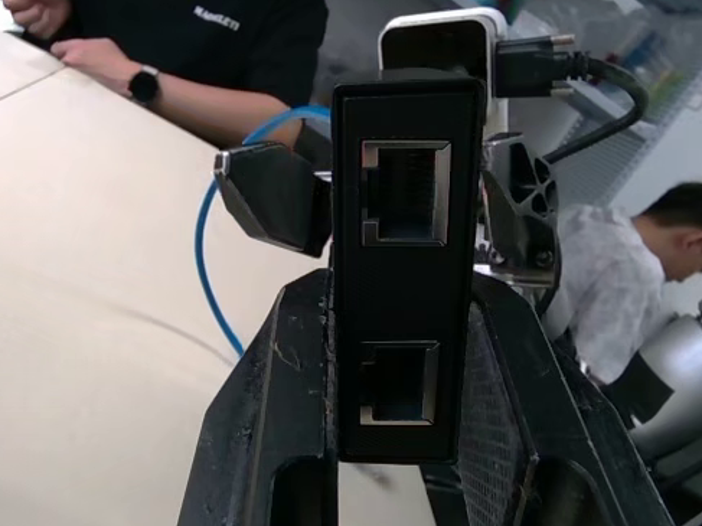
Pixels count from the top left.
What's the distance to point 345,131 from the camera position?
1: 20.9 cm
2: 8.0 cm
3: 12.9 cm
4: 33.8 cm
2: 8.0 cm
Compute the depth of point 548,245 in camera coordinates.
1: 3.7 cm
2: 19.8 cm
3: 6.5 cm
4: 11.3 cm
2: 19.8 cm
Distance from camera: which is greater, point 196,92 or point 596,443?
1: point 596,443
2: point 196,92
2: point 196,92
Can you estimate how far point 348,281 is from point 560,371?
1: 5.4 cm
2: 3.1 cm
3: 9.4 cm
2: 3.1 cm
